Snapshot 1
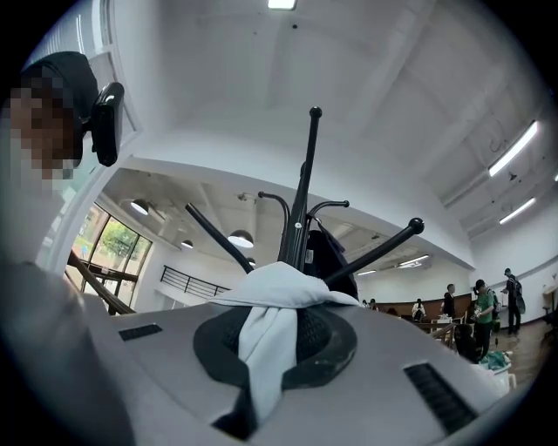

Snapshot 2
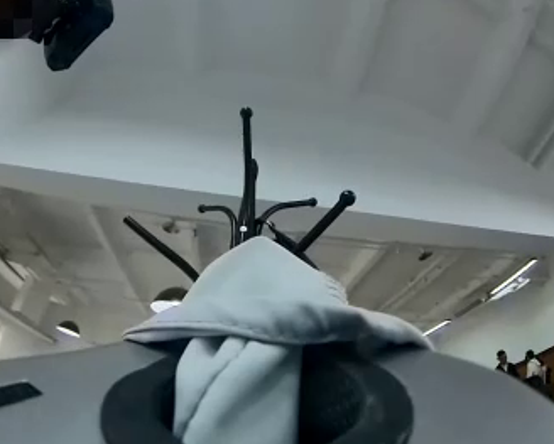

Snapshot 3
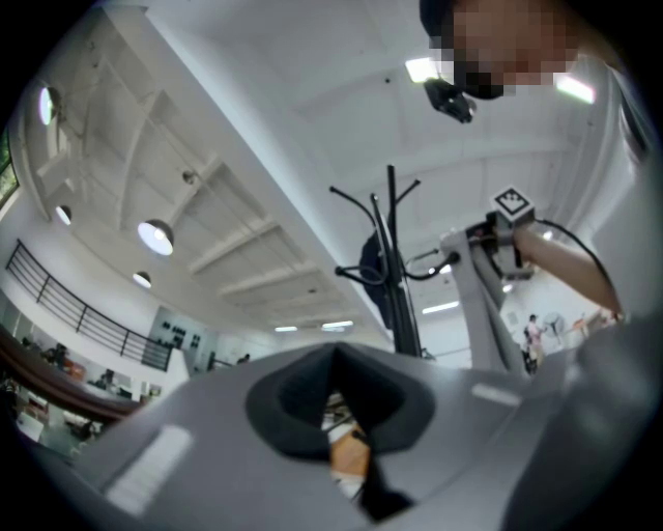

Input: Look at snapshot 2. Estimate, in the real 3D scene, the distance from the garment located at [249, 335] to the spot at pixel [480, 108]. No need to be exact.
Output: about 11 feet
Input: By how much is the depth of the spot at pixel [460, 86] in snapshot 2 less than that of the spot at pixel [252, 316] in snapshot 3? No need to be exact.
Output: 13 feet
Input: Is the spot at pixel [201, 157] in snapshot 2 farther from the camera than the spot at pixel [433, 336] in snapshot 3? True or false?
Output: false
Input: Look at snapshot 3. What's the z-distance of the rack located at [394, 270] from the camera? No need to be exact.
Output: about 1 foot
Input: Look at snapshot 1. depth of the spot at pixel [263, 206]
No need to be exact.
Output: about 13 feet
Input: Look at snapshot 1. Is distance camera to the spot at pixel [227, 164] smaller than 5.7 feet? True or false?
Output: true
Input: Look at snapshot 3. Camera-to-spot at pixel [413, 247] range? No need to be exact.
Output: about 11 feet
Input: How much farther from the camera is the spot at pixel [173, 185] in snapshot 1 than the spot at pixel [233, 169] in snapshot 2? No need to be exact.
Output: 6 feet
